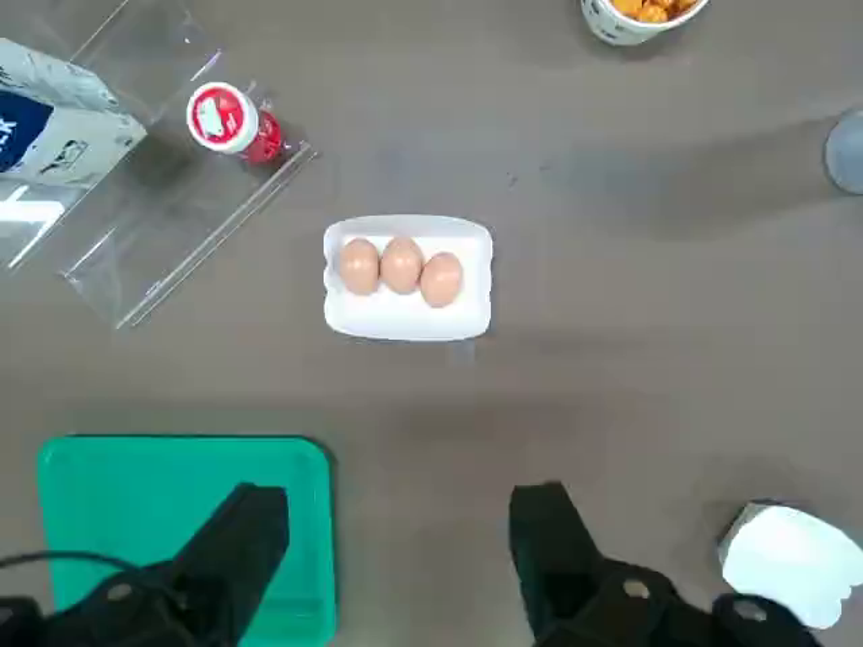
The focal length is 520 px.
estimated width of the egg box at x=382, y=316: 17.3 centimetres
